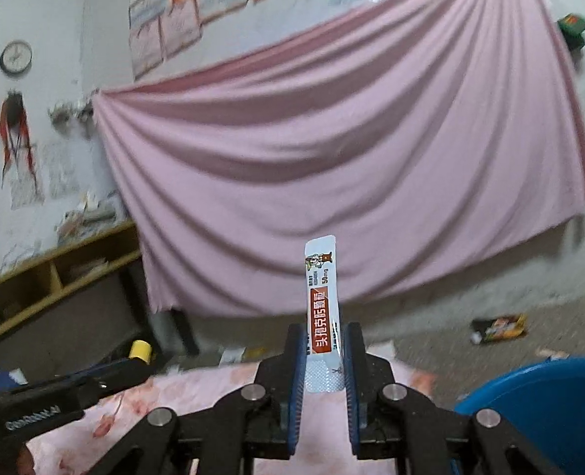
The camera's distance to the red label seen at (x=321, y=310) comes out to 12.9 centimetres.
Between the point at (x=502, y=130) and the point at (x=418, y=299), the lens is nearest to the point at (x=502, y=130).
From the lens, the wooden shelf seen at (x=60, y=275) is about 86.5 centimetres away.
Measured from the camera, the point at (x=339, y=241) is 100.5 centimetres away.
